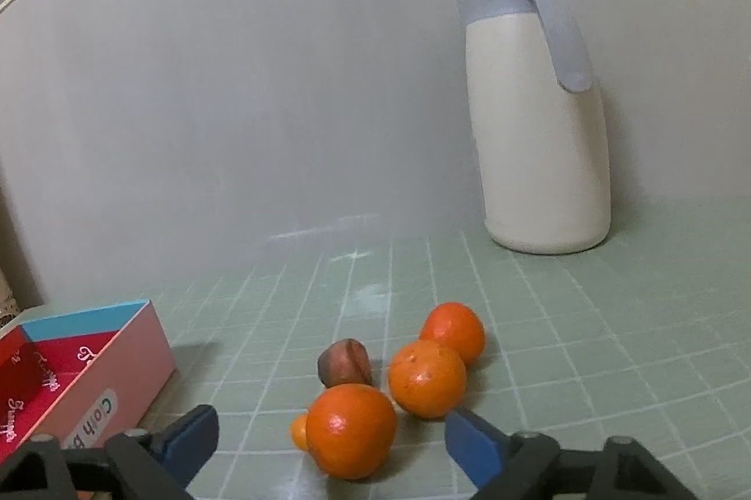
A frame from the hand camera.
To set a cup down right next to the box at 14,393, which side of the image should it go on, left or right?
Left.

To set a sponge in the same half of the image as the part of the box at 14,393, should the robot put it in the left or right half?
Left.

